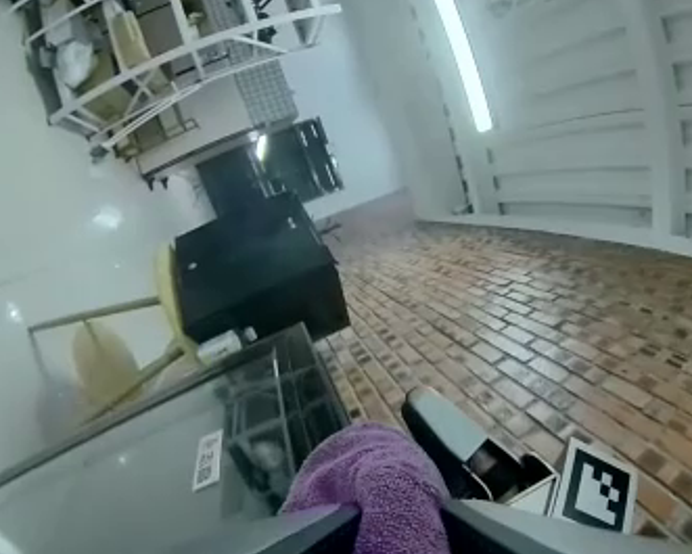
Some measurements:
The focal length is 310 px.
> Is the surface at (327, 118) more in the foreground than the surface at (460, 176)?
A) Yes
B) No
B)
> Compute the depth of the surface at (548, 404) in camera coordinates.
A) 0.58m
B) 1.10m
A)
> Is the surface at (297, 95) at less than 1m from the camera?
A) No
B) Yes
A)
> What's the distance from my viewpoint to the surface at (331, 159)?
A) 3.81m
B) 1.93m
A)
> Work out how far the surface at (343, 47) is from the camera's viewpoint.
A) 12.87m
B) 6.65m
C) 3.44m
C)
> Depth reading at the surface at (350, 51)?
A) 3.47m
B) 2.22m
A)
